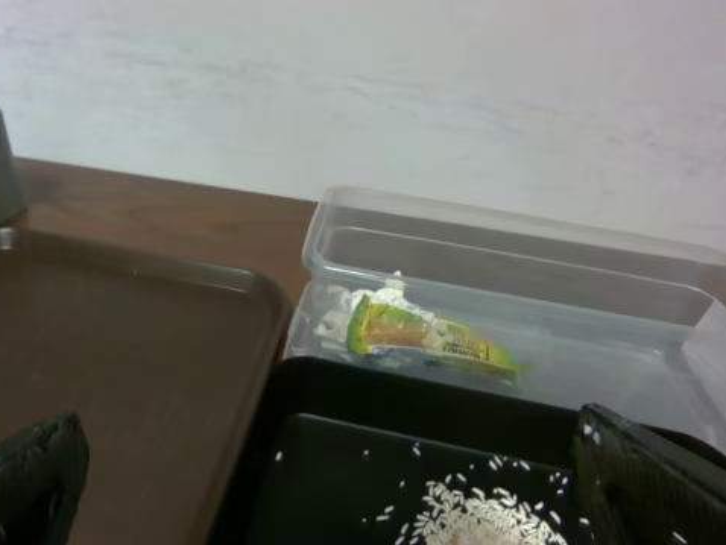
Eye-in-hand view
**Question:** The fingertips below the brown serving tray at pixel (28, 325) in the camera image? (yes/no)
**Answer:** Yes

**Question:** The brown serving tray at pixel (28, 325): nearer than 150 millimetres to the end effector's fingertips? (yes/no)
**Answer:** No

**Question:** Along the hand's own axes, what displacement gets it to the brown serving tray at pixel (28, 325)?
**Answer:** Left 211 millimetres, down 111 millimetres, forward 232 millimetres

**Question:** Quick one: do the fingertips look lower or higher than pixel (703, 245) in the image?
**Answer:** Lower

